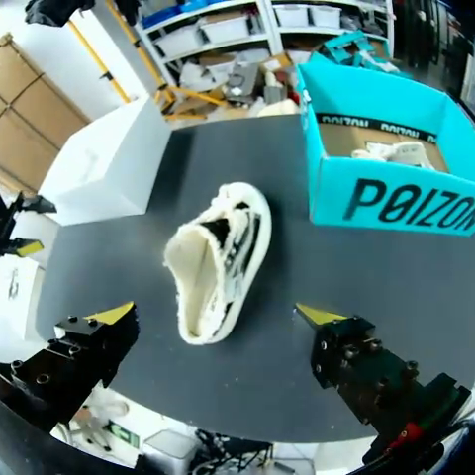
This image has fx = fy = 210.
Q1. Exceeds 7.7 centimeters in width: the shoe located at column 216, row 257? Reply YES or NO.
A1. YES.

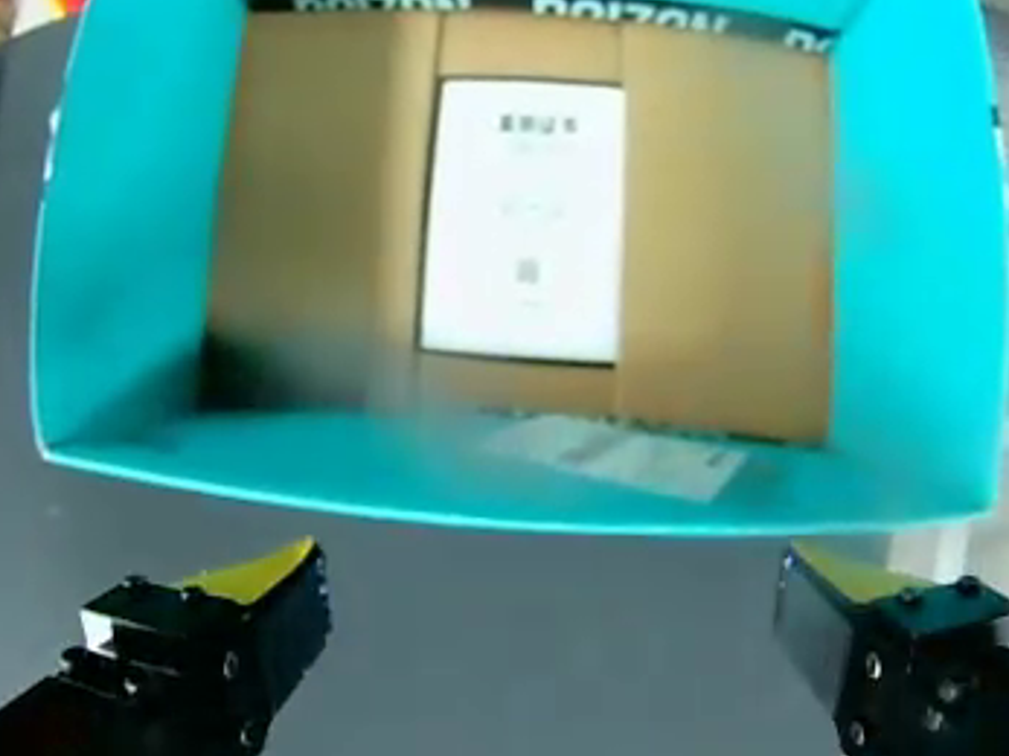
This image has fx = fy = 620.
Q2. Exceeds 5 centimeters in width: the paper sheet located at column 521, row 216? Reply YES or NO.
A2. YES.

